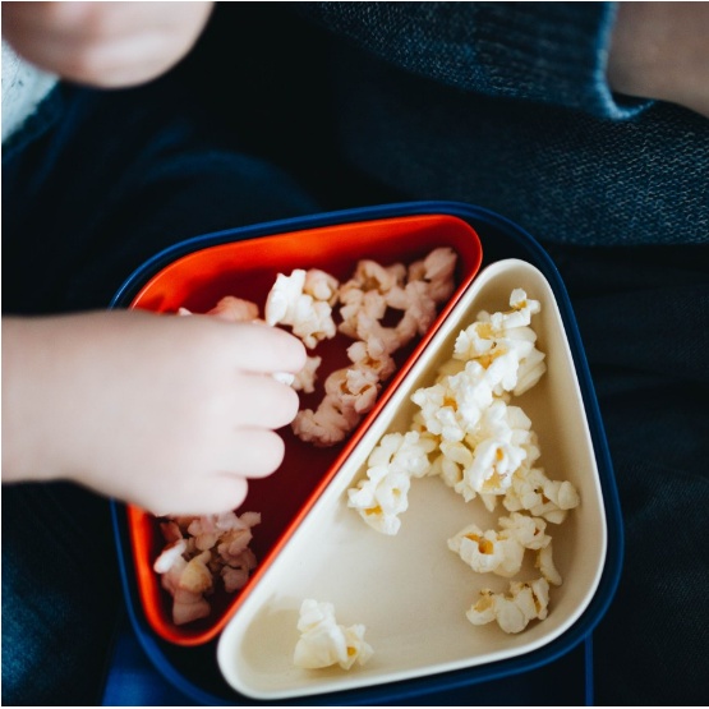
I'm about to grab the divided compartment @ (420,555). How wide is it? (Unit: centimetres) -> Approximately 8.1 cm.
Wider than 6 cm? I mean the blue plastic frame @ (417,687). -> Yes.
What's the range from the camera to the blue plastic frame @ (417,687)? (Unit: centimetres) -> Approximately 31.9 cm.
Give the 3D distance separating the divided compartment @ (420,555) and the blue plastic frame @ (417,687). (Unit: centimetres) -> Approximately 4.0 cm.
